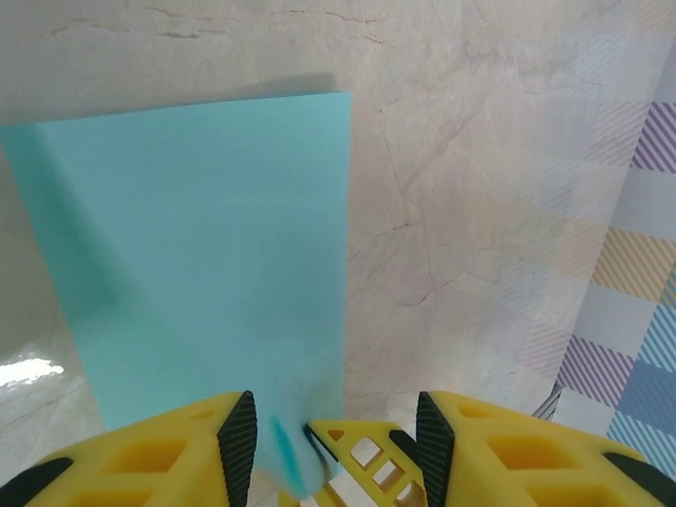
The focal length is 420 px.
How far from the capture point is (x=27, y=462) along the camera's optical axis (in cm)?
10.4

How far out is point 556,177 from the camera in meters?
0.328

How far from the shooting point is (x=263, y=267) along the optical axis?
0.140 metres

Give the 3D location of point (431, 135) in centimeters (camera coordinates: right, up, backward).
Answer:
(4.5, 5.4, -18.7)

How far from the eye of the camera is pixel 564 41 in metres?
0.261

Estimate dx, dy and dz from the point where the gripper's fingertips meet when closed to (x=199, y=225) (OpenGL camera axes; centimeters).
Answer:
(-3.9, 4.4, -2.5)

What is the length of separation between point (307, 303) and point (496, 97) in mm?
153

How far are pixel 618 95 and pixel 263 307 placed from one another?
418mm

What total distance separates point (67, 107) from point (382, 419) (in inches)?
8.52

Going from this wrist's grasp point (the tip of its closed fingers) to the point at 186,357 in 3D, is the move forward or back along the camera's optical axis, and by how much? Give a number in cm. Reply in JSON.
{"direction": "forward", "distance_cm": 3.5}

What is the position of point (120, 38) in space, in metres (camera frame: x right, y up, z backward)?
(-0.047, 0.048, -0.091)

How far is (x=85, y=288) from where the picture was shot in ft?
0.332

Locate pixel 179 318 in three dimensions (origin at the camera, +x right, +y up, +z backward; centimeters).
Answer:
(-4.5, -1.9, -12.2)

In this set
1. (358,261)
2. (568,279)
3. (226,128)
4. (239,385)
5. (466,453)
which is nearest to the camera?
(466,453)

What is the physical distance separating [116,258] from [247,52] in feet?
0.213

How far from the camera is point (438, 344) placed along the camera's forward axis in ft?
0.866

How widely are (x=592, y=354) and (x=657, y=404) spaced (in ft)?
0.324

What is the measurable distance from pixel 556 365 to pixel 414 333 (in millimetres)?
447

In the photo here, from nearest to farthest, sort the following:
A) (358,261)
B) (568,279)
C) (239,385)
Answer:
(239,385)
(358,261)
(568,279)

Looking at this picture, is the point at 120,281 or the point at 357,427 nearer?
the point at 120,281

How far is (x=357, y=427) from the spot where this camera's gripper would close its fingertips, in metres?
0.082

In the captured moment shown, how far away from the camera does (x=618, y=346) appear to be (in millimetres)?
611

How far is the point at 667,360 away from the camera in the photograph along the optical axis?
574 millimetres

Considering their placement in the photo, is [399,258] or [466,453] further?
[399,258]

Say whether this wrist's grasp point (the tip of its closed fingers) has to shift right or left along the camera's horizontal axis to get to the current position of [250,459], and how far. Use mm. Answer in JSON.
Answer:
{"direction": "left", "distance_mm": 19}

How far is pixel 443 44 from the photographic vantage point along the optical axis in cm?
17.3

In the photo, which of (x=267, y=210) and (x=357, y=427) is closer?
(x=267, y=210)
